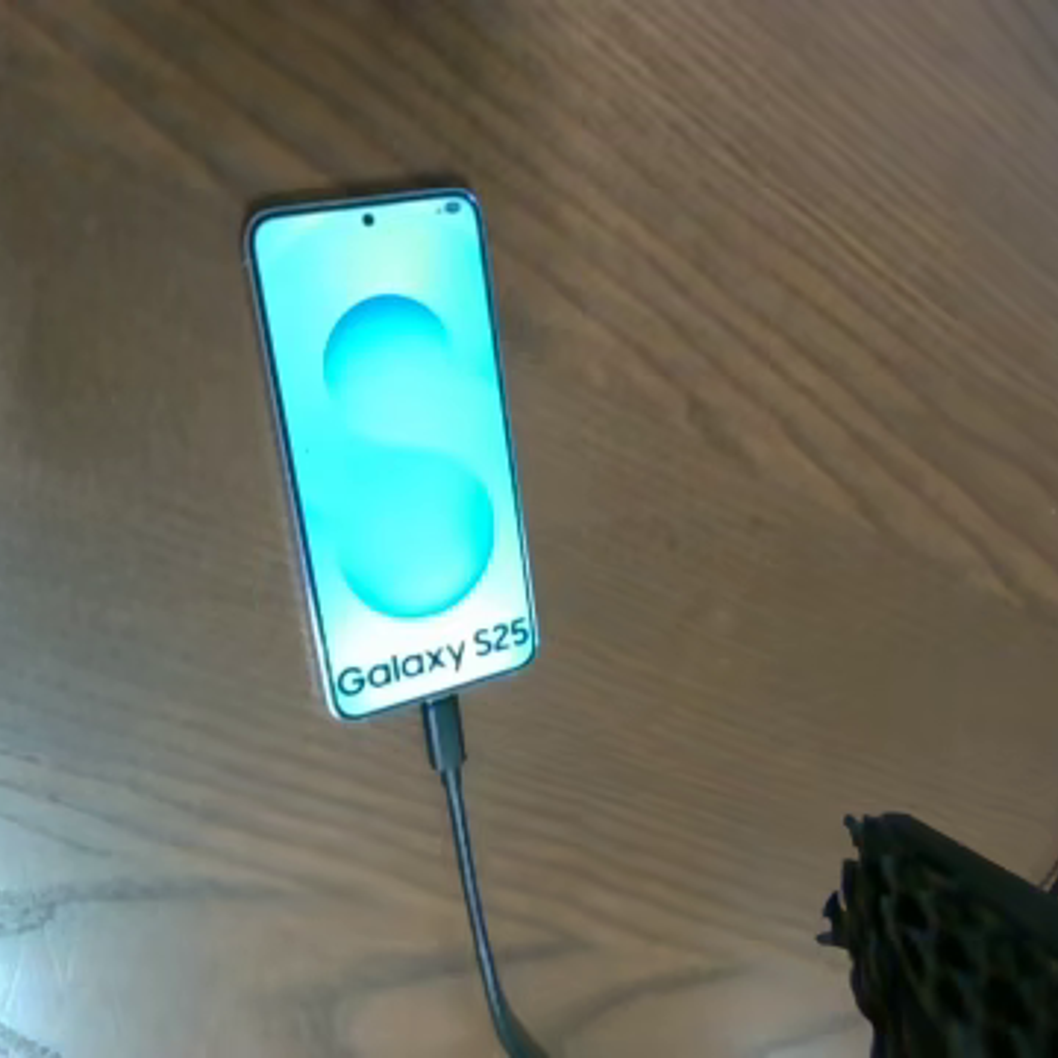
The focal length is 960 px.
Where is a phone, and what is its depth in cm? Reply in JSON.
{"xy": [371, 277], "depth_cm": 26.4}
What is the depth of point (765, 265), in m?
0.33
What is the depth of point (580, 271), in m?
0.30
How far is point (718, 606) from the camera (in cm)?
34.2
